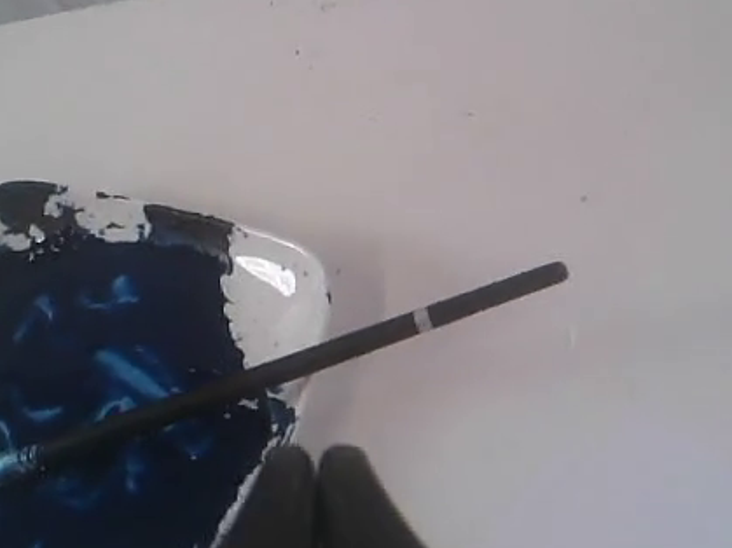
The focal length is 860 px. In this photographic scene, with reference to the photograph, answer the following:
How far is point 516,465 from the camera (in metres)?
0.340

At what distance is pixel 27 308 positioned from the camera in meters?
0.432

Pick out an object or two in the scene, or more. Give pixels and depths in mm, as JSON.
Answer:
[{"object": "brush", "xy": [268, 376], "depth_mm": 358}]

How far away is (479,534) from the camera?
32.9 centimetres

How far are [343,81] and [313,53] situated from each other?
32 millimetres

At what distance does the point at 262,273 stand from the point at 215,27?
0.672ft

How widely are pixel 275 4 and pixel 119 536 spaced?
1.065ft

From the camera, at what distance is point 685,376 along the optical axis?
1.124 ft

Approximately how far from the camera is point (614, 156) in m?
0.402

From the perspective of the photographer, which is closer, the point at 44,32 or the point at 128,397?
the point at 128,397

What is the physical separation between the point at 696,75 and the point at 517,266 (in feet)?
0.409

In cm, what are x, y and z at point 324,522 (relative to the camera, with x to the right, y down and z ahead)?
(-0.5, 2.8, 9.5)

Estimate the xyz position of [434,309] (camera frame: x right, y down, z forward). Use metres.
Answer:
(0.027, 0.014, 0.349)

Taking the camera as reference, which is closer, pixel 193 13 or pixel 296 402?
pixel 296 402

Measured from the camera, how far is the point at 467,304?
0.351 metres

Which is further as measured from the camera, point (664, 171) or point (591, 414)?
point (664, 171)

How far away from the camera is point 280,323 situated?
384mm

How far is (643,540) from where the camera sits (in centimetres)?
31.5
